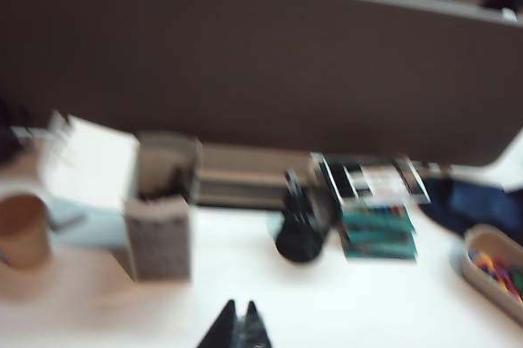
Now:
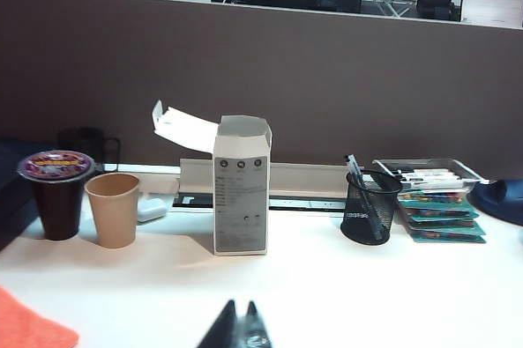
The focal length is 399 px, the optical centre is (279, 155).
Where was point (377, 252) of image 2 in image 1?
[306, 276]
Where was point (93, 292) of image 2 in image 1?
[3, 340]
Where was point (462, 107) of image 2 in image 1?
[430, 105]
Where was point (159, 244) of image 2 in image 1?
[76, 265]
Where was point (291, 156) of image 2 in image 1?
[236, 138]
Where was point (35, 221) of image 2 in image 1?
out of view
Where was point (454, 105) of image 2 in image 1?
[422, 103]
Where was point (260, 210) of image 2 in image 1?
[182, 253]
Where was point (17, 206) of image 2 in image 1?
out of view
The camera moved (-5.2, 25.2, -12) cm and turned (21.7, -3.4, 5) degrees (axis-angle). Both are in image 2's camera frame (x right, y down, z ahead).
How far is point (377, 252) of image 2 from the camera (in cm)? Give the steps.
Match in image 1: (306, 276)
Lens distortion: small
Corrected for the turn = (306, 276) rotated by (-21.7, 3.4, -5) degrees = (360, 470)
Parallax in y = 470 − 252 = 218 px
Pixels from centre = 470 − 155 = 315 px
Depth = (focal length × move down − pixels from centre × move ahead) ÷ parallax = (399 × 25.2 − 315 × (-12)) ÷ 218 = (10054.8 − (-3780)) ÷ 218 = 13834.8 ÷ 218 = 63.5 cm
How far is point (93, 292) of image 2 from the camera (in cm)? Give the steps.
Match in image 1: (3, 340)
Lens distortion: small
Corrected for the turn = (3, 340) rotated by (-21.7, 3.4, -5) degrees = (-16, 594)
Parallax in y = 594 − 292 = 302 px
Pixels from centre = 594 − 155 = 439 px
Depth = (focal length × move down − pixels from centre × move ahead) ÷ parallax = (399 × 25.2 − 439 × (-12)) ÷ 302 = (10054.8 − (-5268)) ÷ 302 = 15322.8 ÷ 302 = 50.7 cm
